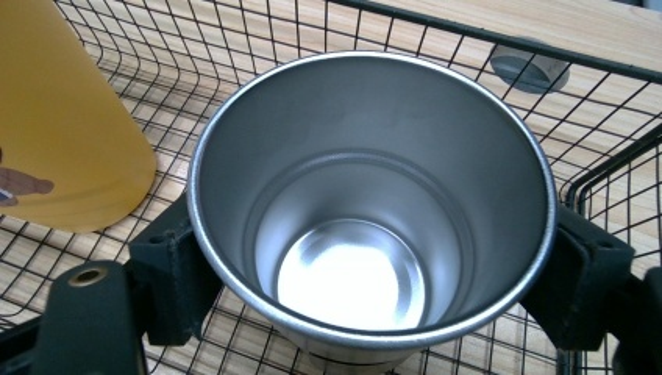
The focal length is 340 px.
### How far off is the yellow cup from whoever took this picture? (Unit: millimetres) Return JSON.
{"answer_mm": 110}

### 61 mm: is the point at (366, 261) farther than that from the camera? Return JSON.
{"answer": true}

